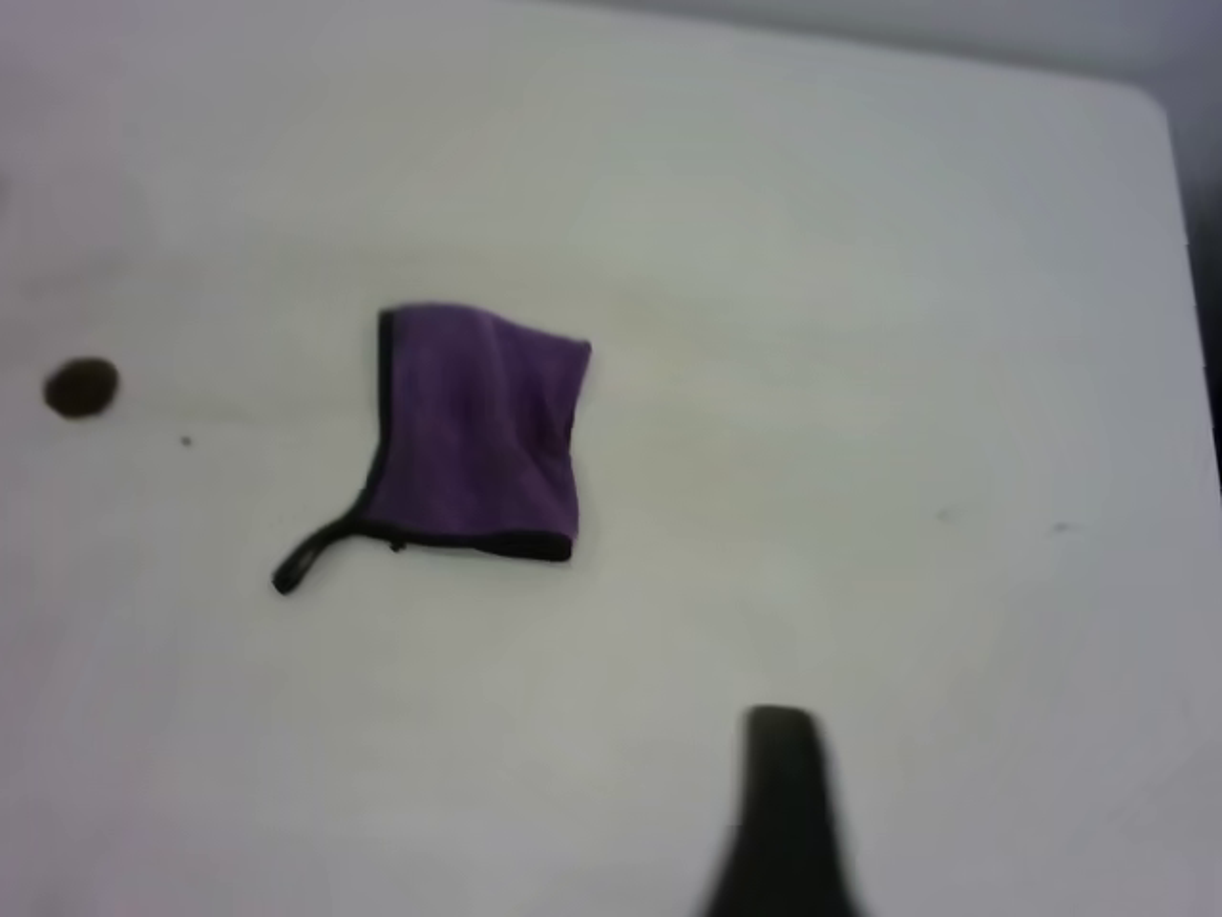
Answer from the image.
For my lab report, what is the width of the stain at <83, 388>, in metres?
About 0.035 metres
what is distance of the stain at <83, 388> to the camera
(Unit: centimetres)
About 57.8 centimetres
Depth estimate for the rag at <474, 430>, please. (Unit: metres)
About 0.573 metres
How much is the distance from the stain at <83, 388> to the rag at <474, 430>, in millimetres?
About 194 millimetres
